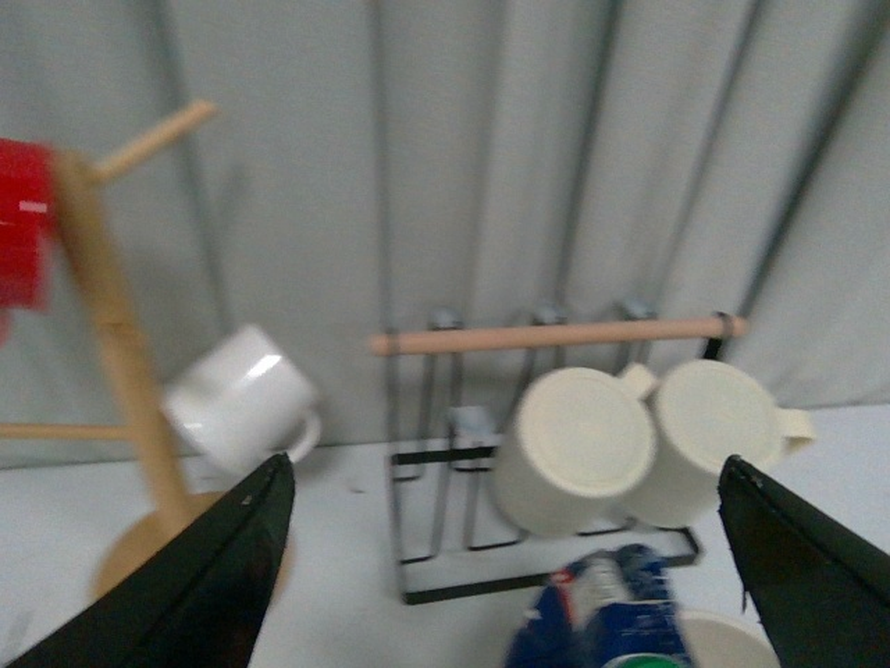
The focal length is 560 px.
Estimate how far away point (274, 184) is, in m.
0.31
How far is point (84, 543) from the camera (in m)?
0.40
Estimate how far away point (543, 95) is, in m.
0.31
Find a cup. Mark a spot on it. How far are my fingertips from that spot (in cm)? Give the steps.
Where the fingertips would meet: pixel (493, 459), depth ~ 10.2 cm
Cup: pixel (242, 400), depth ~ 31.0 cm
Ahead = object depth - fingertip depth = 31.0 - 10.2 = 20.8 cm
Right of the fingertips ~ -12.2 cm
Down from the fingertips ~ 1.1 cm
Distance = sqrt(ahead**2 + right**2 + down**2) = sqrt(20.8**2 + (-12.2)**2 + 1.1**2) = 24.1 cm
